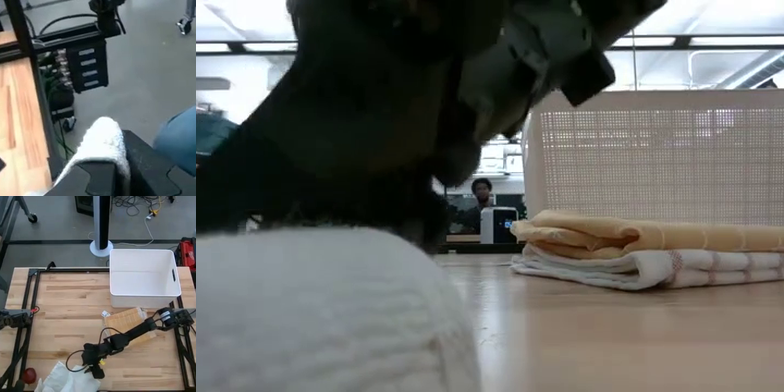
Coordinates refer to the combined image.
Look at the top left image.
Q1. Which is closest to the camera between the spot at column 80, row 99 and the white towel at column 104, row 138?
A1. white towel at column 104, row 138

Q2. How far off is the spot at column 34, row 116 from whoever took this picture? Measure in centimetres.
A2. 63.4

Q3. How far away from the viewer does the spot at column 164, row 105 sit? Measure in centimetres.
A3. 168.6

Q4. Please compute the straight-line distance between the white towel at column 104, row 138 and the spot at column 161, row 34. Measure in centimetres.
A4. 226.9

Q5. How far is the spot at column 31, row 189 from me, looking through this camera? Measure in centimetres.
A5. 50.1

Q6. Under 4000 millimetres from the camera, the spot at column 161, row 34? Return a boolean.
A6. true

